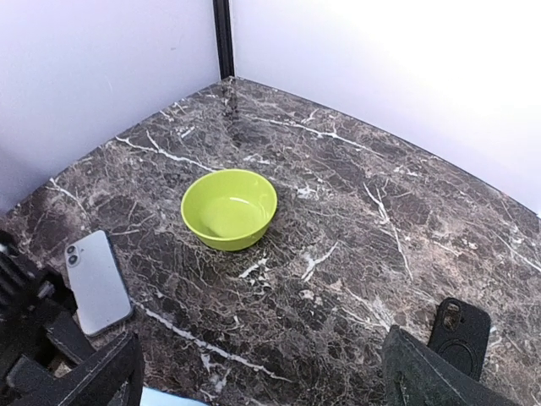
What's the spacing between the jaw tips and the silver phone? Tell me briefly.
The distance from the fingertips to the silver phone is 11.9 inches.
